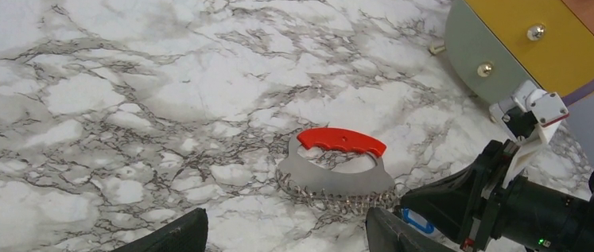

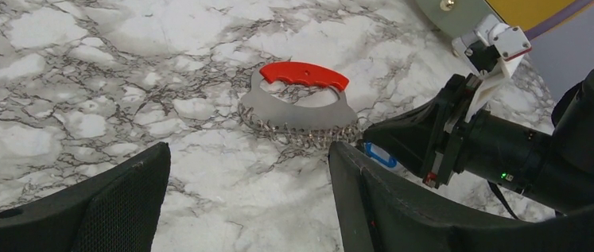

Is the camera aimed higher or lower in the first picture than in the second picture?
higher
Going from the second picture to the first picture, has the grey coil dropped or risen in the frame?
dropped
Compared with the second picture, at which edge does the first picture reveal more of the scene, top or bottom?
top
